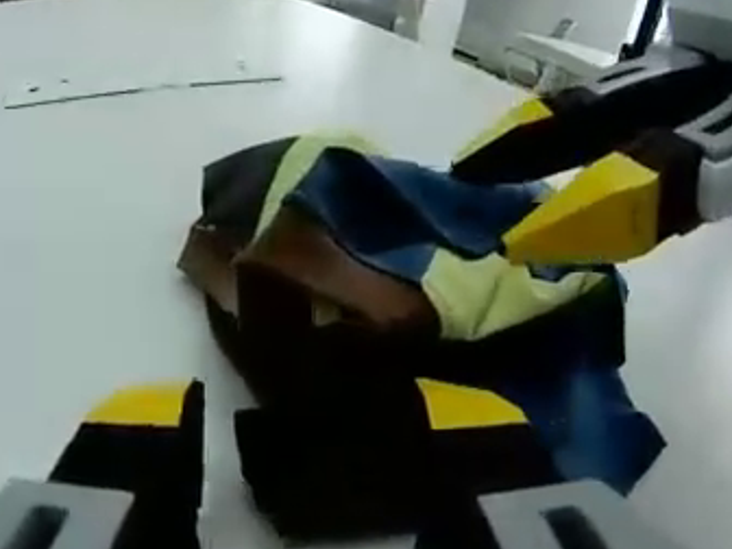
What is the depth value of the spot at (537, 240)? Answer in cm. 10.8
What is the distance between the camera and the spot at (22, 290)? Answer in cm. 16.3
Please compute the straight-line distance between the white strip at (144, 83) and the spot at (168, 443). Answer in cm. 38.6
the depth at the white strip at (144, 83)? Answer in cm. 36.3
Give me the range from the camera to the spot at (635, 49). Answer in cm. 74.1
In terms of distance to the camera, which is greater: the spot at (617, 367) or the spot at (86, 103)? spot at (86, 103)
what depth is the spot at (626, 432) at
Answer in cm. 17.5
